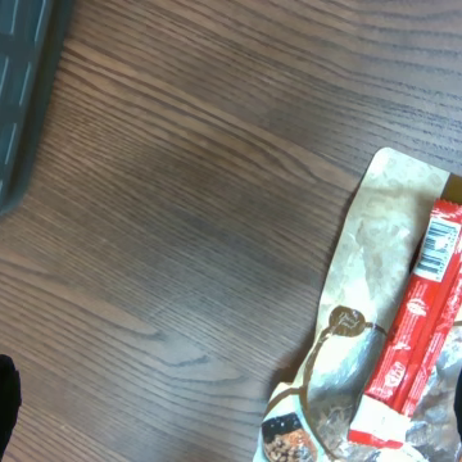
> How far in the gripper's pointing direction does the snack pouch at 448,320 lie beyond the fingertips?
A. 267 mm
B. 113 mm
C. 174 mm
B.
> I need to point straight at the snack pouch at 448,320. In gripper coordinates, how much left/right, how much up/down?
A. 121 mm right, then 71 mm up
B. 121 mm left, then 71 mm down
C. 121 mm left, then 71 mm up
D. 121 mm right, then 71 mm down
D.
